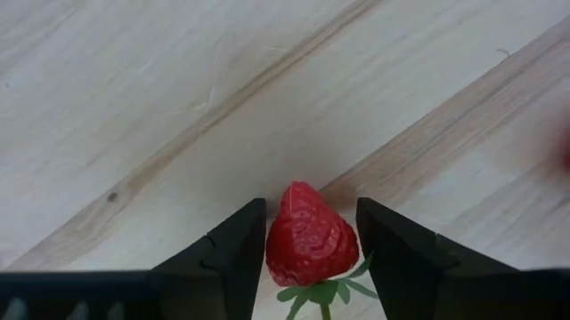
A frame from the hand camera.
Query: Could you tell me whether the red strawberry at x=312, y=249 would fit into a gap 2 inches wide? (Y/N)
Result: Y
